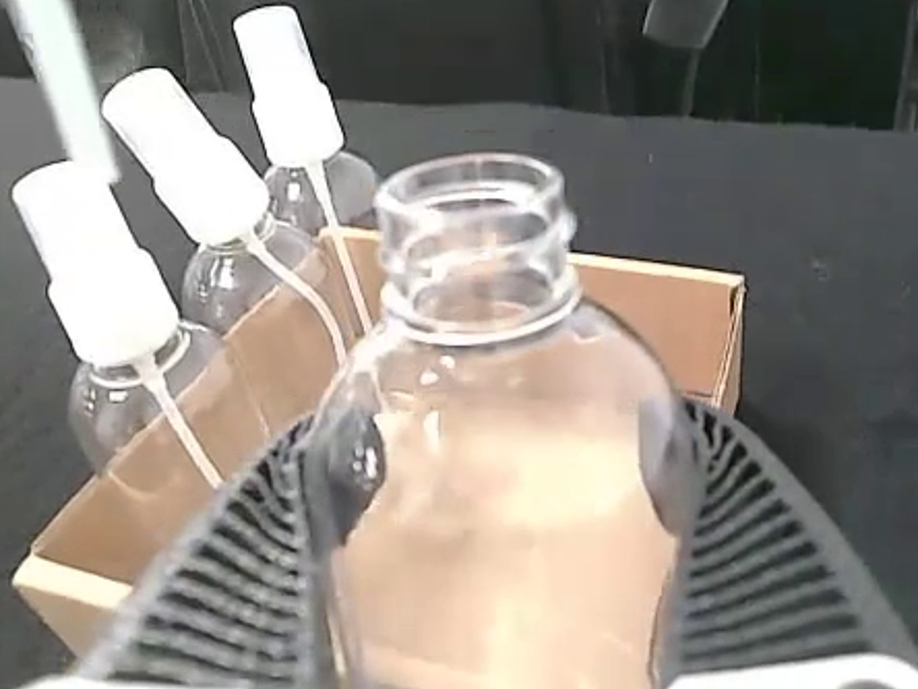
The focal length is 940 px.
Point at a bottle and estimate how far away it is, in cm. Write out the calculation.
Position in the image: (501, 470)
Edge pixels: (307, 458), (691, 458)
Apparent span = 691 - 307 = 384 px
Actual span ≈ 4.5 cm
Distance from the camera = focal length × actual span / apparent span = 940 × 4.5 / 384 = 11.0 cm
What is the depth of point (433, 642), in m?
0.105
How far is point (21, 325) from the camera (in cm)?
41.1
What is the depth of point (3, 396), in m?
0.377
